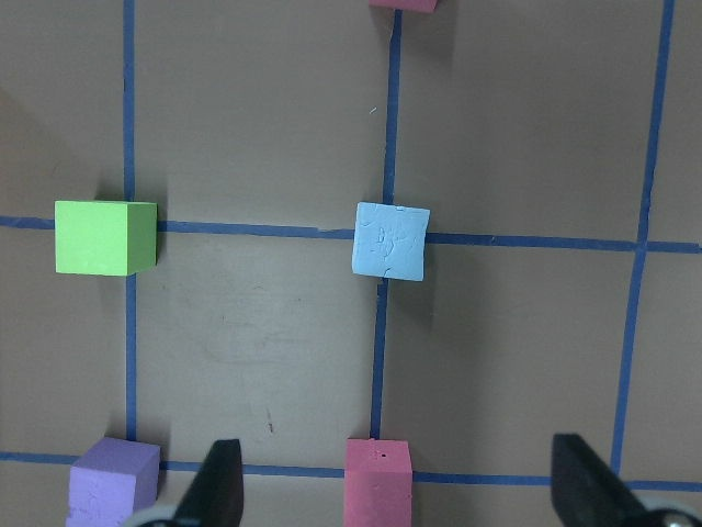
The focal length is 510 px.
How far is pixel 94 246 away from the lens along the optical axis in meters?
0.470

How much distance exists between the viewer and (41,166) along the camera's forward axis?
512mm

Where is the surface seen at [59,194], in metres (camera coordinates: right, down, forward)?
(-0.302, -0.069, 0.516)

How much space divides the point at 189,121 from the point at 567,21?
1.253ft

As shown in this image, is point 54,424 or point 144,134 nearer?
point 144,134

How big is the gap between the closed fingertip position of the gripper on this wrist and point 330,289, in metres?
0.367

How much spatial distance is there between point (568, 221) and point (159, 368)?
449 millimetres

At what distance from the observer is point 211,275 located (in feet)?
1.720

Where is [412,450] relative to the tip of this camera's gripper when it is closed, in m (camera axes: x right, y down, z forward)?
(0.049, 0.142, 0.379)

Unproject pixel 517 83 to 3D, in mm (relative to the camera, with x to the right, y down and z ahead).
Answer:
(158, -174, 495)

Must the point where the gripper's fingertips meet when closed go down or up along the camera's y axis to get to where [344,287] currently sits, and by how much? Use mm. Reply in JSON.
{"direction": "up", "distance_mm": 33}

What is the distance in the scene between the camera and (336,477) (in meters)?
0.547

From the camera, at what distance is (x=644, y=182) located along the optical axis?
0.504m

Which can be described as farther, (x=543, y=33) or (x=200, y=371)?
(x=200, y=371)

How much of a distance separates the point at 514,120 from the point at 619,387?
0.297m

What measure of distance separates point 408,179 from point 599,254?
8.17 inches

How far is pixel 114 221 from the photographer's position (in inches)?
18.35

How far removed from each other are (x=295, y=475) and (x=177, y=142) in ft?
1.219

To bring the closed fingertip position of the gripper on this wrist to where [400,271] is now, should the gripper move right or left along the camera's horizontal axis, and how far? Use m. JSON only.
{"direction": "right", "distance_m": 0.030}

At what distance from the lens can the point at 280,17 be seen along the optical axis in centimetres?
49.3

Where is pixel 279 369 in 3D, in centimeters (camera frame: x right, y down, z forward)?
(-8.1, 11.3, 53.5)

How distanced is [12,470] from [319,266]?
0.409 meters

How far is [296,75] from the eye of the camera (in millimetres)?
499

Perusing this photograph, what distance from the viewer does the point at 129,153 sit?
0.510m

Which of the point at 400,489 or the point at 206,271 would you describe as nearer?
the point at 400,489
